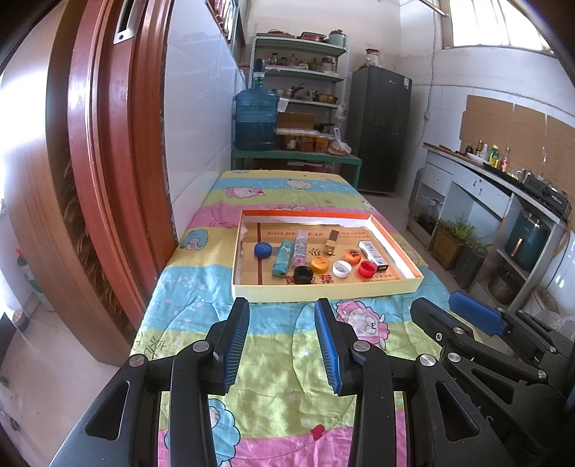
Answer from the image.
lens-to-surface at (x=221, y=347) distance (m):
0.08
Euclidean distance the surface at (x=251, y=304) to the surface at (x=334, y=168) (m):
2.28
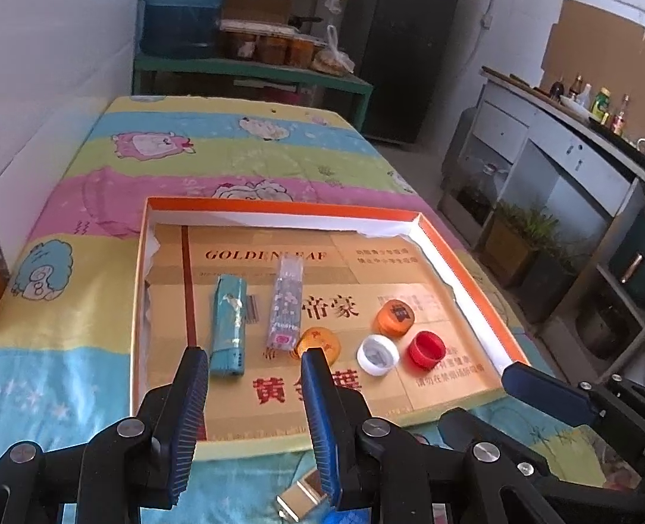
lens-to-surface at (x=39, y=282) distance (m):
0.23
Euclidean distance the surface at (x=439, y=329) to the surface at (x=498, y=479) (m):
0.26
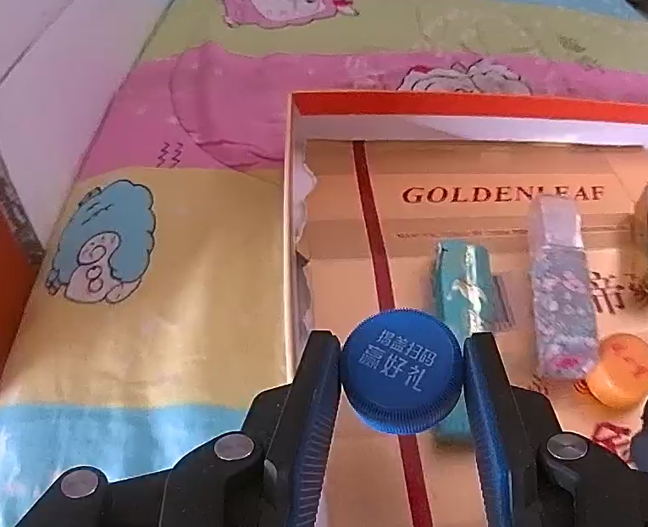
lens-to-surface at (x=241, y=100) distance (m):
0.30
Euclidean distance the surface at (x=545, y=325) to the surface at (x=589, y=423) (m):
0.04
